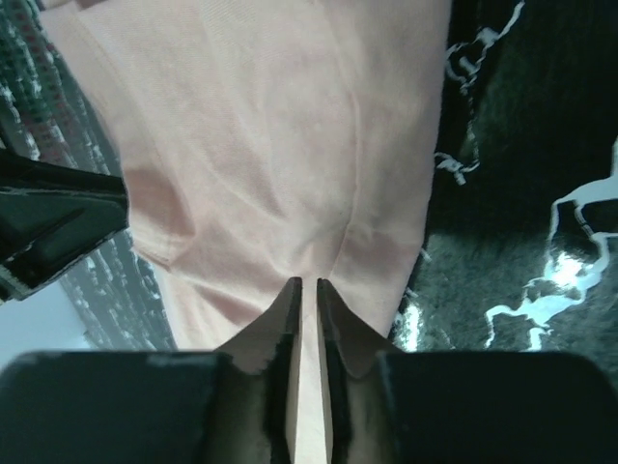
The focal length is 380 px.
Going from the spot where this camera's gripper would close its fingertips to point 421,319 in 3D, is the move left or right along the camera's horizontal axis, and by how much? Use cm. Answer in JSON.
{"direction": "right", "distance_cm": 5.0}

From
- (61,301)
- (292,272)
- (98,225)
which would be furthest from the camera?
(61,301)

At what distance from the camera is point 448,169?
0.416 feet

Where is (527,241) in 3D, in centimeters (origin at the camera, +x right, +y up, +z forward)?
(7.0, -0.2, 12.2)

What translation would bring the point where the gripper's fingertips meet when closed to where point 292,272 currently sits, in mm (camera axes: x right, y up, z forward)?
(-8, 3, 23)

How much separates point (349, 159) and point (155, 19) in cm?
10.1

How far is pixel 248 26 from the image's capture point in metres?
0.105

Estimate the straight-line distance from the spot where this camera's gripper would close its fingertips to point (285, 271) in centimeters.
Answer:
2.9

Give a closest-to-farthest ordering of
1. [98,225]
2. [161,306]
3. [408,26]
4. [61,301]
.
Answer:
1. [408,26]
2. [98,225]
3. [161,306]
4. [61,301]

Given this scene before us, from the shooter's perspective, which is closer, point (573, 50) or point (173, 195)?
point (573, 50)

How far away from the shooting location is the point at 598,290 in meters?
0.116

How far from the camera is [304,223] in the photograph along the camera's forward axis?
0.460 feet

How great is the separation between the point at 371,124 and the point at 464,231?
57 mm

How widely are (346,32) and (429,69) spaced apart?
0.86 inches

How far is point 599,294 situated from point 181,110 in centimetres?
17.1

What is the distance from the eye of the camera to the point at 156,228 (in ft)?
0.772

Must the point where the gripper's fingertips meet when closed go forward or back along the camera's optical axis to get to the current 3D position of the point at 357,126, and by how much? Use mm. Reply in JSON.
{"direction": "back", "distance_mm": 44}

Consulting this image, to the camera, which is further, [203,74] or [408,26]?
[203,74]

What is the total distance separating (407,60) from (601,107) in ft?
0.168

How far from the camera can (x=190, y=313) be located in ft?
1.001

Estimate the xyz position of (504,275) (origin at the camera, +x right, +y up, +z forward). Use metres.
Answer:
(0.068, -0.014, 0.133)

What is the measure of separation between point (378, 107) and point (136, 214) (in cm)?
18.3

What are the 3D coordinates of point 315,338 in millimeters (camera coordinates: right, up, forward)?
(1, -51, 189)

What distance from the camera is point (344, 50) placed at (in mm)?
93

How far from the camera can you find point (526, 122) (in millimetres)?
106

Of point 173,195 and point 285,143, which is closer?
point 285,143

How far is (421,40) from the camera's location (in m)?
0.086
